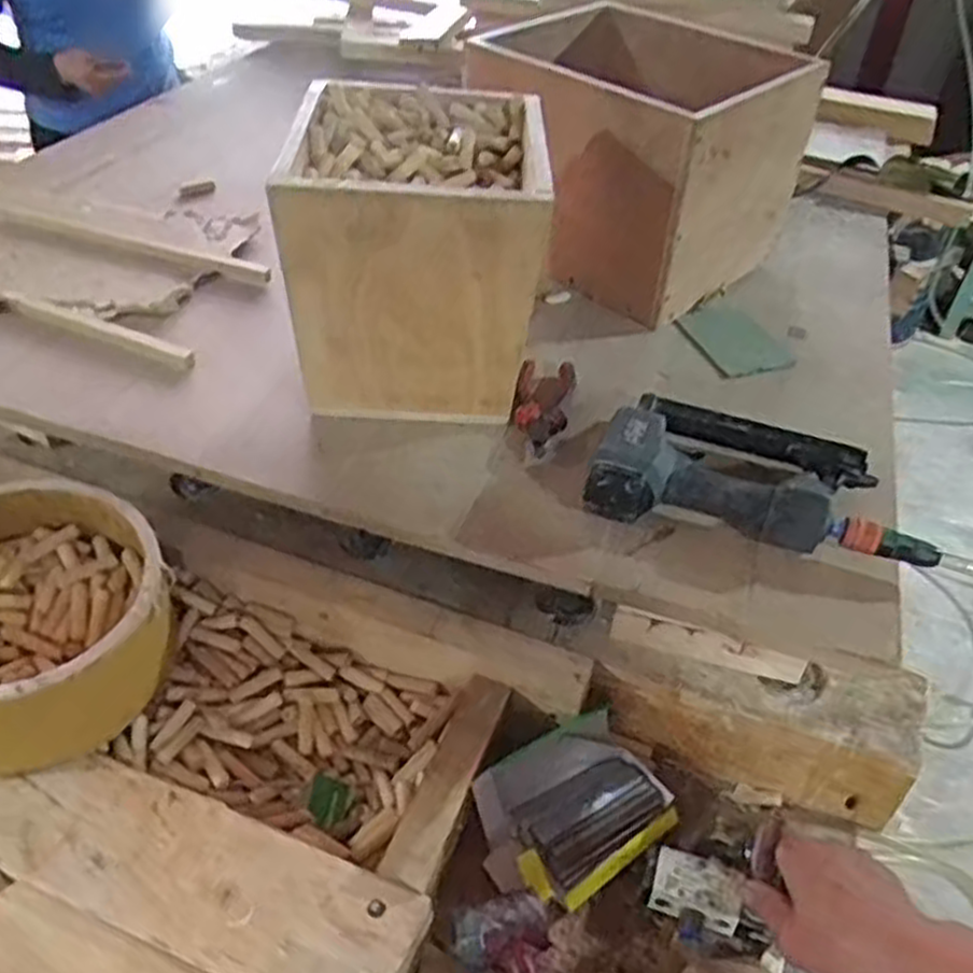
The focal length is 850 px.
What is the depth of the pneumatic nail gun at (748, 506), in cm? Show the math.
Endpoints: (583, 491), (943, 554)
Actual size ≈ 31.6 cm
Size in the image = √((943 - 583)² + (554 - 491)²) = 365 px
Distance from the camera = focal length · actual size / size in the image = 850 · 31.6 / 365 = 73.6 cm
